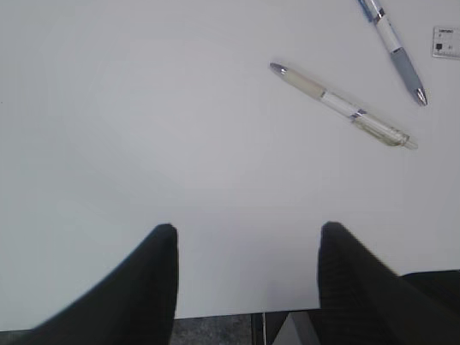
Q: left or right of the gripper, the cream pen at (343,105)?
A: right
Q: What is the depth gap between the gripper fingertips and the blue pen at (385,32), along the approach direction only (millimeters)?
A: 290mm
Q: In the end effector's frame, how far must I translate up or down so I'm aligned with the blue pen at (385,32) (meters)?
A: 0.028m up
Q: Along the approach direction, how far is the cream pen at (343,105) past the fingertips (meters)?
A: 0.258m
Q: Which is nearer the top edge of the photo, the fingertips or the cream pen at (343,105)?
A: the cream pen at (343,105)
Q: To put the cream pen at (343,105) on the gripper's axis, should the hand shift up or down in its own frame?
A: down
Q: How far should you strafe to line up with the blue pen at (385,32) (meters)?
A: 0.126m to the right
